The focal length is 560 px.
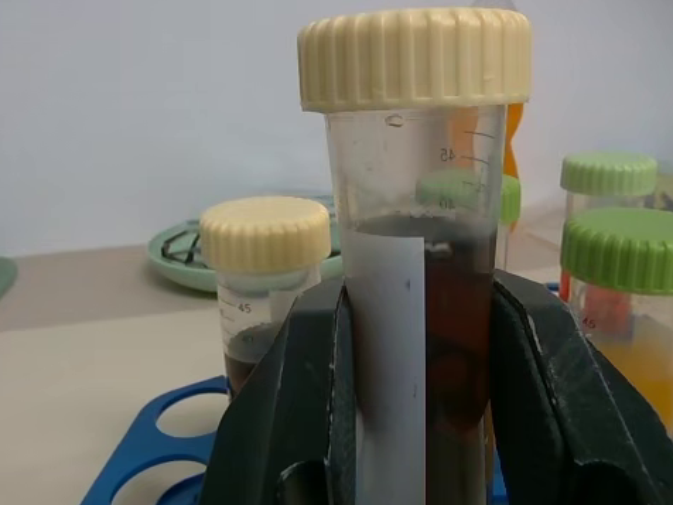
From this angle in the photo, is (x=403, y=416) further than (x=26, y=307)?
No

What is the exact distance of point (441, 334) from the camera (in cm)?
8.0

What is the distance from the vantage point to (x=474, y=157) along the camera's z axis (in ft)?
0.25

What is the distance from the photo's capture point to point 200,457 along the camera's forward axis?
0.562 ft

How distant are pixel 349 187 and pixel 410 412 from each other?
0.04 meters

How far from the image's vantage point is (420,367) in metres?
0.08

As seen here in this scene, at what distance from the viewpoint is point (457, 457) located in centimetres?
8.7

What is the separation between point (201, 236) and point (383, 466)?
0.276ft

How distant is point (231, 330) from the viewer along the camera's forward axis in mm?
158

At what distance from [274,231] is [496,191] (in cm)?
7.3

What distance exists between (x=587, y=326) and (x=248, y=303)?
0.09 m

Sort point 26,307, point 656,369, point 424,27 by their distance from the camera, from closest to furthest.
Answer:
point 424,27 < point 656,369 < point 26,307

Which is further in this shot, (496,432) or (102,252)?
(102,252)

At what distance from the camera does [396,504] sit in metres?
0.09

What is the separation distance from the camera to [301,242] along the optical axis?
0.15 metres

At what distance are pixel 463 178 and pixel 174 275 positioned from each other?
38.7 centimetres

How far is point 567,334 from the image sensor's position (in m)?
0.07

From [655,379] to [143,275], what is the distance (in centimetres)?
41.6

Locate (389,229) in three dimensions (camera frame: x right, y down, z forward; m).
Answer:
(0.007, -0.003, 0.078)

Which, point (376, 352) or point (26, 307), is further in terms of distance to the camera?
point (26, 307)

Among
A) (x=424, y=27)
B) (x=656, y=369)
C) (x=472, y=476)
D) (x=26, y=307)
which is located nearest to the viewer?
(x=424, y=27)

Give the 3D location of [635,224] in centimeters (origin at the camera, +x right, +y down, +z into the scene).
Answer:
(7.1, -0.7, 12.9)

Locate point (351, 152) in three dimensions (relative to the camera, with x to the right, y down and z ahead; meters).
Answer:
(0.002, -0.015, 0.080)
